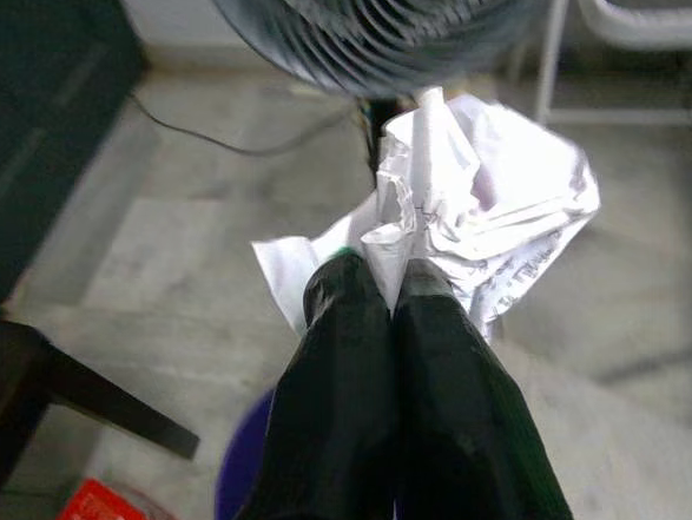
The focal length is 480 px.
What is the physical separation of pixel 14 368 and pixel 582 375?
784mm

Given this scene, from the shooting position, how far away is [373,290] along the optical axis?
0.08 metres

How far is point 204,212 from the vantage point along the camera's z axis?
1023 millimetres

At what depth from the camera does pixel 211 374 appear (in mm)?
839

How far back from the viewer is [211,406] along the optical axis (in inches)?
32.05

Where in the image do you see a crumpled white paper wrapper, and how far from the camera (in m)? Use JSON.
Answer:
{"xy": [479, 212], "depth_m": 0.101}

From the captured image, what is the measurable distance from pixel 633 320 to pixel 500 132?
0.87m

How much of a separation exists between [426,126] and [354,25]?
0.29 meters

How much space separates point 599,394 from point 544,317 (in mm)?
146

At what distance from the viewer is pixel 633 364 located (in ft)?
2.62

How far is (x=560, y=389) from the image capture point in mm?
783

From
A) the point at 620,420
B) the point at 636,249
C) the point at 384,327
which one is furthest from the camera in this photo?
the point at 636,249

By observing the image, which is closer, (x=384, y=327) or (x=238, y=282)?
(x=384, y=327)

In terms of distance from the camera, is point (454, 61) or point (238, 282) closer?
point (454, 61)

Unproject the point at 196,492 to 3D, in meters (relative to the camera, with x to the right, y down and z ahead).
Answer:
(-0.235, 0.365, 0.749)

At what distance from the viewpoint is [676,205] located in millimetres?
909

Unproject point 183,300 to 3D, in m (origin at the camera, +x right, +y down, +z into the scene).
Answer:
(-0.313, 0.078, 0.915)

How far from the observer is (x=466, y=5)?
1.071ft
